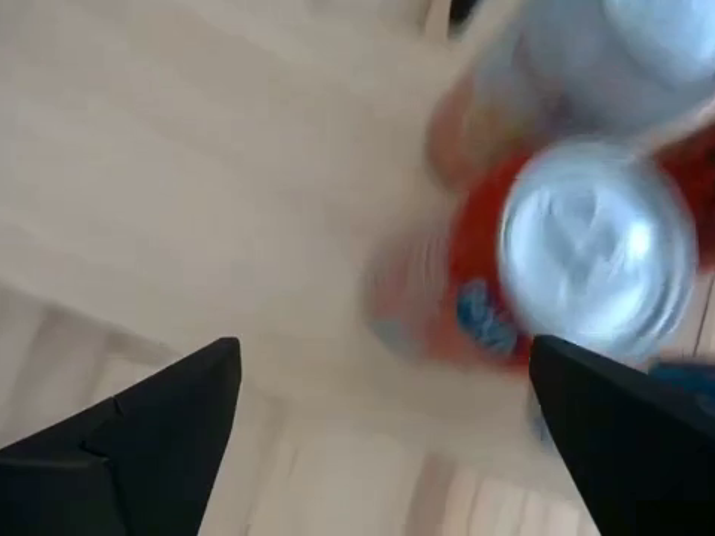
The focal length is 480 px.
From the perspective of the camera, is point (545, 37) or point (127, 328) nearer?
point (545, 37)

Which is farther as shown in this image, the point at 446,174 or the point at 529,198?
the point at 446,174

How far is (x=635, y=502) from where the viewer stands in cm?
7.5

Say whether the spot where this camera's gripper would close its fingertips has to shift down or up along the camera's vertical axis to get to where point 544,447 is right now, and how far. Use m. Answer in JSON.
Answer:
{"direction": "down", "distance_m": 0.070}

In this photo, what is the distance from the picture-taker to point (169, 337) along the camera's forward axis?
0.673ft

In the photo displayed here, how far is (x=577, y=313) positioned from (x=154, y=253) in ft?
0.557

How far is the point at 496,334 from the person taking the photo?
5.06 inches

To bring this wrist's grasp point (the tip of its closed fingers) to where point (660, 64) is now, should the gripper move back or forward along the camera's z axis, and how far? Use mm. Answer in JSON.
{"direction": "forward", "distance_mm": 27}

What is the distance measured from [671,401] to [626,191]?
69mm

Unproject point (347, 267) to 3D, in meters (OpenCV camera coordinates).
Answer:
(-0.005, 0.000, 0.228)

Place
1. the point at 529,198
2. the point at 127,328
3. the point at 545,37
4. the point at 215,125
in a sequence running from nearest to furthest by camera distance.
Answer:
the point at 529,198
the point at 545,37
the point at 127,328
the point at 215,125

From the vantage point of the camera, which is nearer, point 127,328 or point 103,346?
point 127,328

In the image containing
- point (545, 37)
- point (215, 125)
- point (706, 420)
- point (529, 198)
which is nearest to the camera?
point (706, 420)

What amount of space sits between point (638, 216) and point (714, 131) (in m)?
0.087

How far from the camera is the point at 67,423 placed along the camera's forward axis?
6.5 cm

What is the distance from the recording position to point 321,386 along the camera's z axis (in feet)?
0.718

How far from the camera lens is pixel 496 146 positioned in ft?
0.612

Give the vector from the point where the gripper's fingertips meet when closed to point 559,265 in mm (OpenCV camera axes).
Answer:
(41, -20, 10)

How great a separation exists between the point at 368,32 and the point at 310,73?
39 mm

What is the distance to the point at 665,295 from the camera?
0.123 metres

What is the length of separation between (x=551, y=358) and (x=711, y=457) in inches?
1.51

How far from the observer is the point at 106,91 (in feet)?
0.701

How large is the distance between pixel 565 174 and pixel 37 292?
203 mm

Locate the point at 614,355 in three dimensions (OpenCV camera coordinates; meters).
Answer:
(0.063, 0.022, 0.119)

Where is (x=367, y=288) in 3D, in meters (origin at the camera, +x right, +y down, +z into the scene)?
(0.004, 0.010, 0.229)

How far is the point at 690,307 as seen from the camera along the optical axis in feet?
0.873

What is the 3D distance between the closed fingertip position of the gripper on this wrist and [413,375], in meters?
0.125
